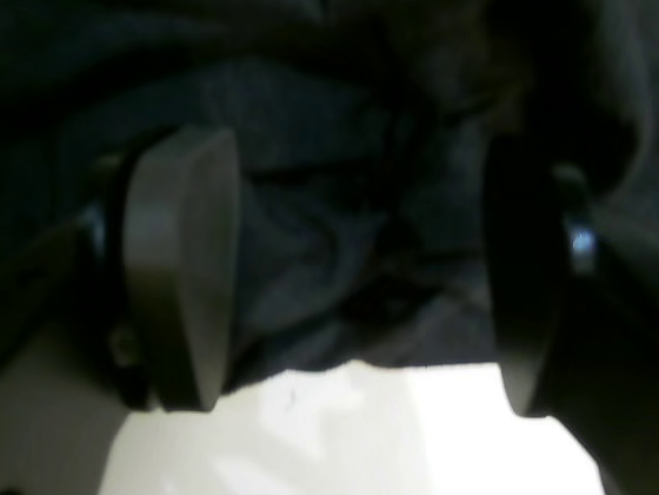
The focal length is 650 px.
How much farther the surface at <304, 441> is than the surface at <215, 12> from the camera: 64 millimetres.
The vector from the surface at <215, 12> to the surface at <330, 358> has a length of 102 millimetres.
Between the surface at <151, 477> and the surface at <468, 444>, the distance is 105 millimetres.
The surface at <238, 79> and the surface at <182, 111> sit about 15 millimetres from each other.
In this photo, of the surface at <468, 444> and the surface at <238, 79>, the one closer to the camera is the surface at <238, 79>.
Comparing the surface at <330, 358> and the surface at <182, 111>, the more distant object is the surface at <330, 358>.
